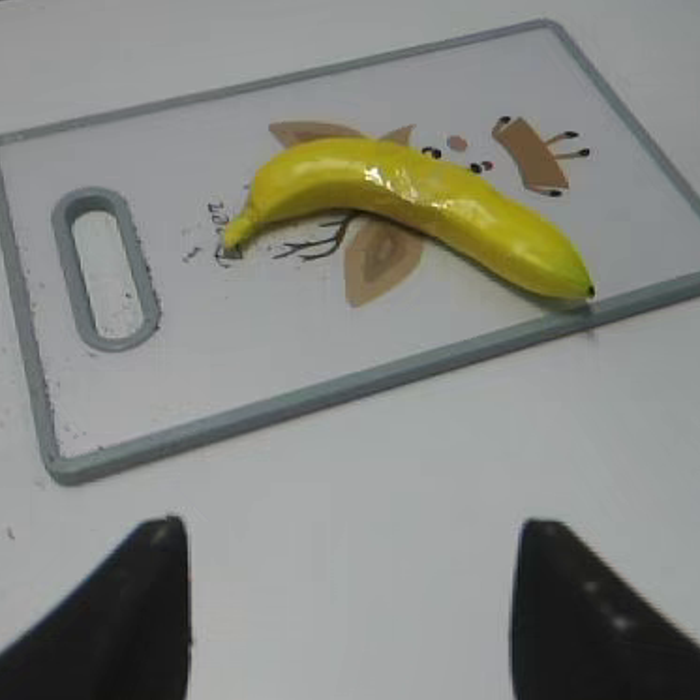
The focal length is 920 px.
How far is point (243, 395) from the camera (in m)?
0.435
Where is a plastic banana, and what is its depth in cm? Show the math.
Location: (436, 197)
Edge pixels: (251, 186), (561, 233)
Size in pixels = √((561 - 251)² + (233 - 186)²) = 314 px
Physical size ≈ 15.8 cm
Depth = focal length · physical size / size in pixels = 920 · 15.8 / 314 = 46.3 cm
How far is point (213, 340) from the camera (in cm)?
45.4
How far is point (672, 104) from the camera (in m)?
0.545
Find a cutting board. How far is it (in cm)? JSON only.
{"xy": [169, 344], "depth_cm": 45.4}
